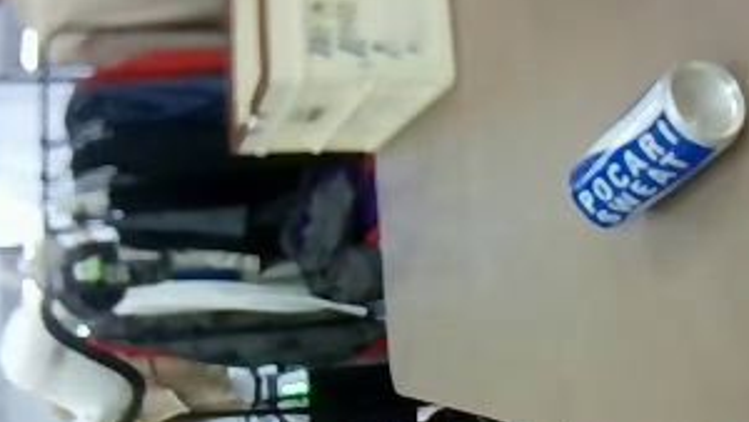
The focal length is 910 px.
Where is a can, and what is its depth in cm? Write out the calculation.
Position in the image: (685, 118)
Opposite edges: (626, 112), (691, 178)
Apparent span = √((691 − 626)² + (178 − 112)²) = 93 px
Physical span ≈ 5.2 cm
Distance from the camera = focal length × physical span / apparent span = 910 × 5.2 / 93 = 50.9 cm
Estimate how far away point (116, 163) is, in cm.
201.6
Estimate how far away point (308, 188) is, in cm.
225.4
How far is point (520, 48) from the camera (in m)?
0.788
